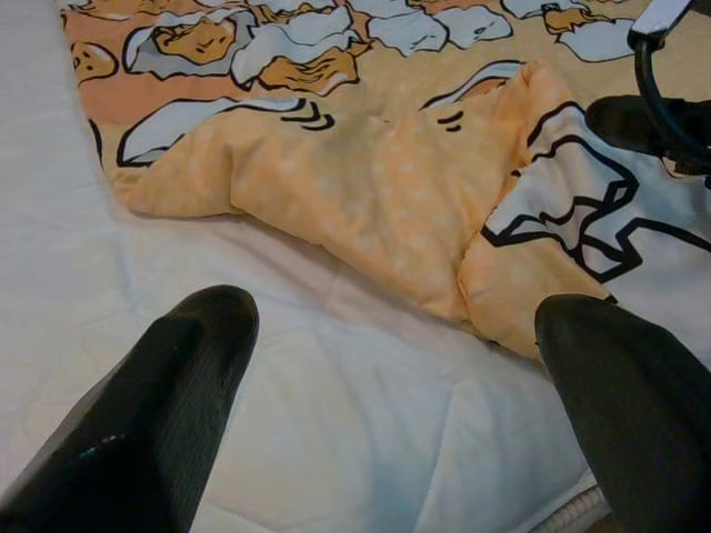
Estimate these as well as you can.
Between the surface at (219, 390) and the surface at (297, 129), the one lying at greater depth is the surface at (297, 129).
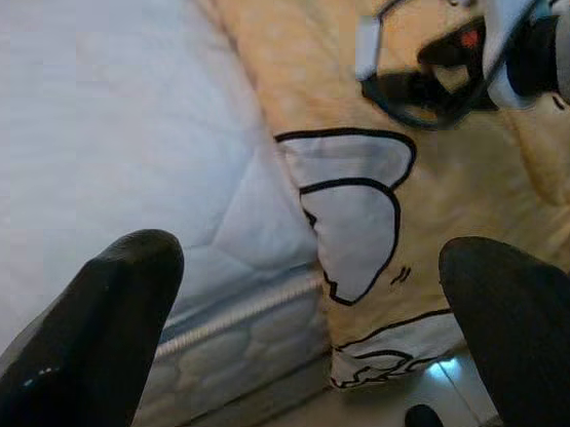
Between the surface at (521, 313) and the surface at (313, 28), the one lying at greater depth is the surface at (313, 28).
